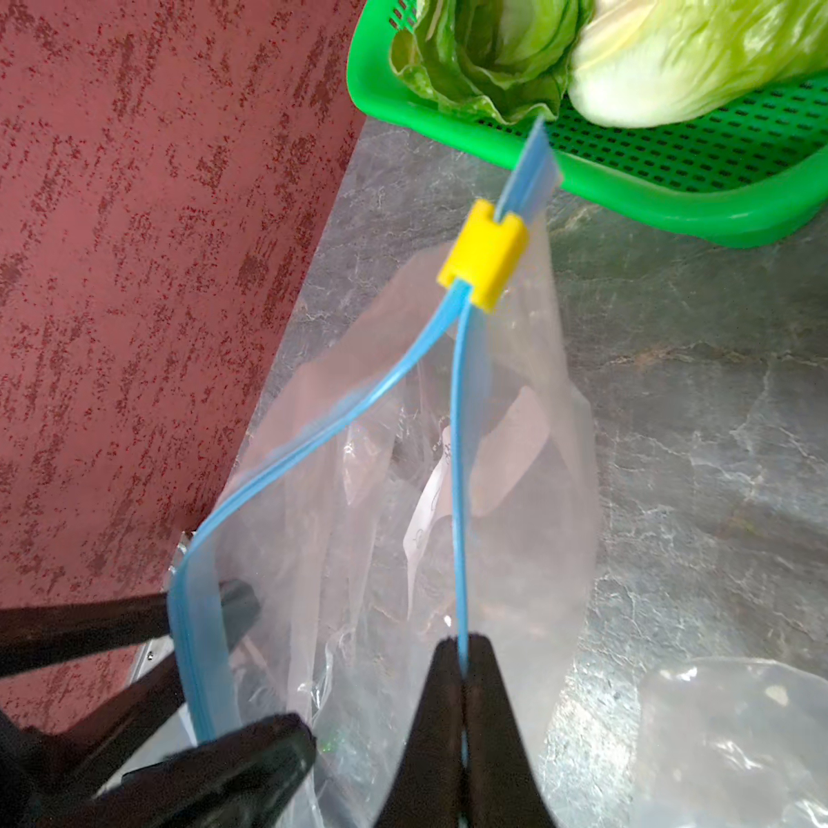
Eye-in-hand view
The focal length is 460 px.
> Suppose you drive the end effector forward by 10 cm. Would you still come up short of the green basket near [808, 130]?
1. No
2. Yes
2
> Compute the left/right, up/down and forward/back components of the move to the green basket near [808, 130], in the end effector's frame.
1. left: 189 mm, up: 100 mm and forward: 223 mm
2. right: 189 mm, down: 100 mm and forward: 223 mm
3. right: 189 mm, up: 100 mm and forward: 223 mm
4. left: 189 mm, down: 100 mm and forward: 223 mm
3
